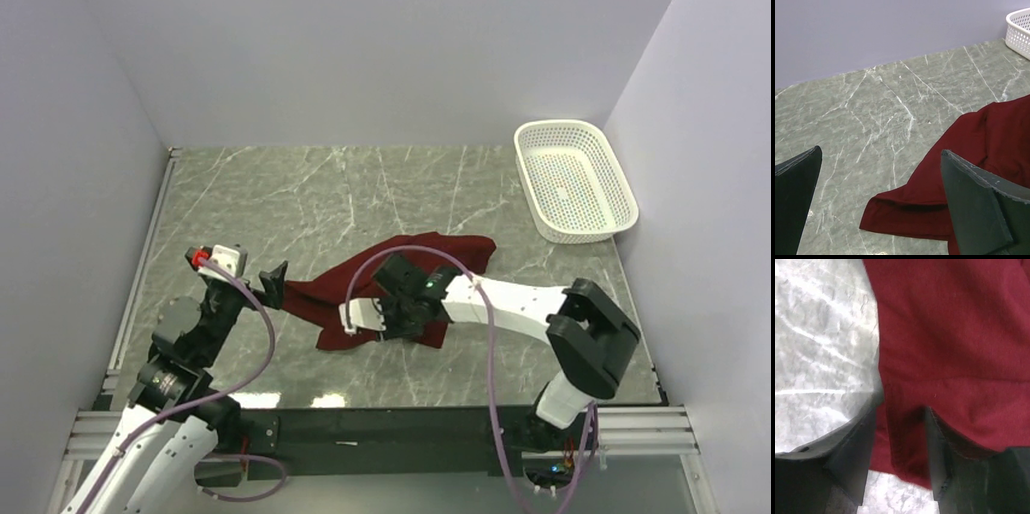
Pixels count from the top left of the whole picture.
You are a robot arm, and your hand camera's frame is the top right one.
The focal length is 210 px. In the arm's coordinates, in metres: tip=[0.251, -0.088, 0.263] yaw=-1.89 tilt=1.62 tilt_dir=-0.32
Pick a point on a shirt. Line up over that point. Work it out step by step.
Shirt: at (995, 143)
Going straight down, the gripper lands at: (891, 244)
Gap right in the picture ≈ 0.201 m
Gap up in the picture ≈ 0.161 m
Picture right, in the arm's axes = (cos(yaw), sin(yaw)) = (cos(-1.89), sin(-1.89)) = (-0.314, -0.949)
Picture up, in the arm's axes = (-sin(yaw), cos(yaw)) = (0.949, -0.314)
Move = gap right * picture right + gap up * picture up = 0.201 * (-0.314, -0.949) + 0.161 * (0.949, -0.314) = (0.090, -0.241) m
New position = tip + move = (0.251, -0.088) + (0.090, -0.241) = (0.341, -0.329) m
Distance to move = sqrt(0.090^2 + (-0.241)^2) = 0.257 m
Lined up before moving (within 0.02 m)? 0.257 >= 0.02, so no
